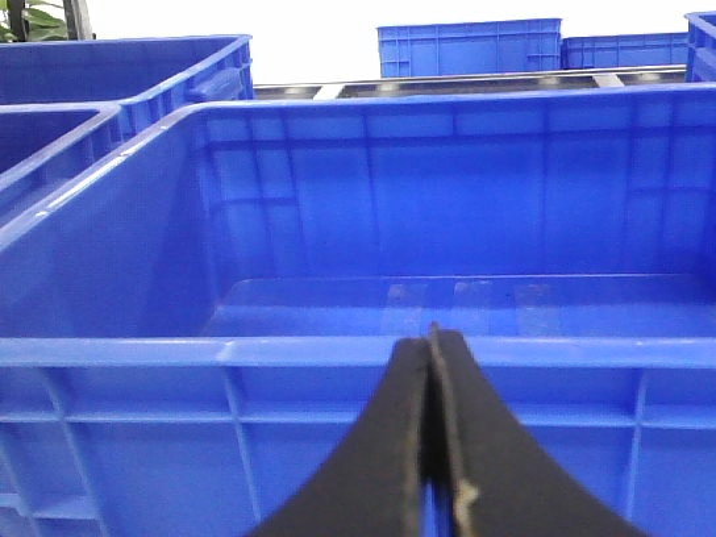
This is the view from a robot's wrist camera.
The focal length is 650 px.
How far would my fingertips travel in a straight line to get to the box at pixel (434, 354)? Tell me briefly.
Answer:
Close to 0.6 inches.
